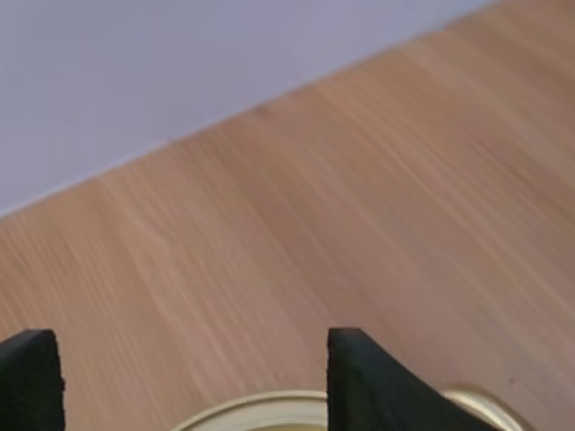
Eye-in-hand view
[request] I'm checking: the spot at 293,28 further than 30 inches from the camera?
[reply] No.
[request] What depth would a depth sensor at the camera report for the spot at 45,321, in inches? Roughly is fine. Leave out the unit.
[reply] 14
[request] Which has the larger distance to the camera, the spot at 182,427 or the spot at 140,242?
[reply] spot at 140,242
[request] How much distance separates the camera from the spot at 448,261, in inches? Roughly is fine. Leave out the unit.
[reply] 14
